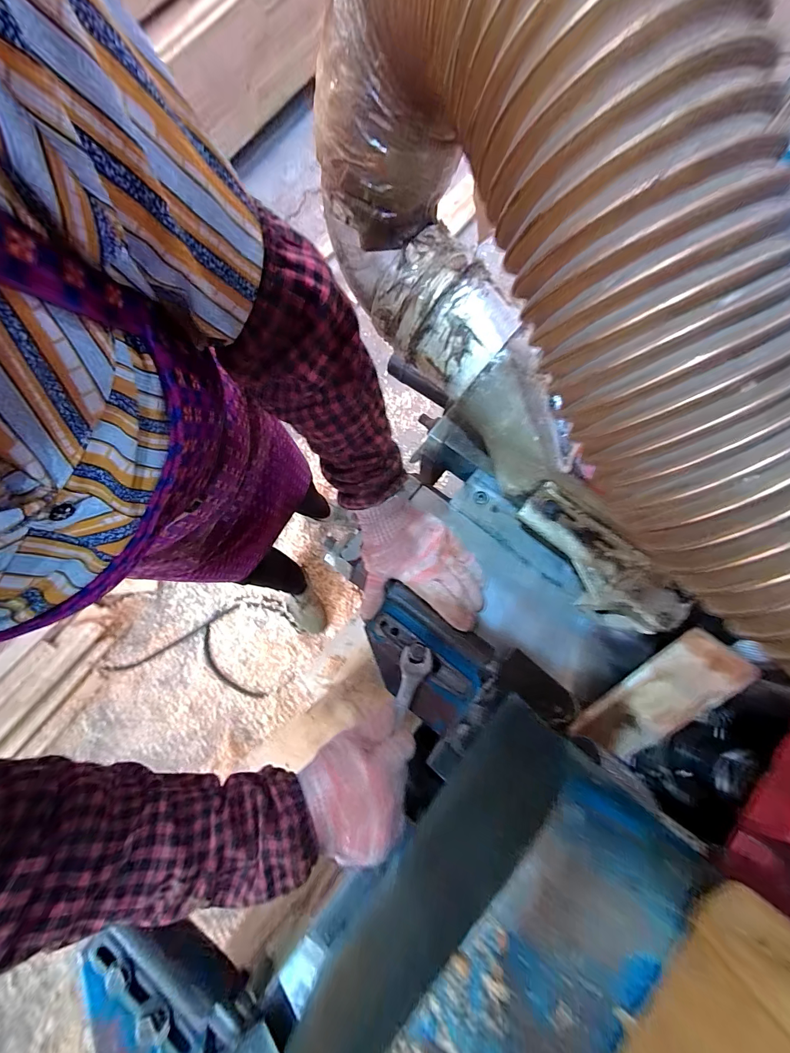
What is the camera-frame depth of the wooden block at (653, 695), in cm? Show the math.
Edges: (597, 749), (732, 649)
Actual size across the view ~ 15.4 cm
Apparent size = sqrt((732 - 597)**2 + (749 - 649)**2) = 168 px
Focal length ~ 350 px
Distance = focal length * actual size / apparent size = 350 * 15.4 / 168 = 32.1 cm
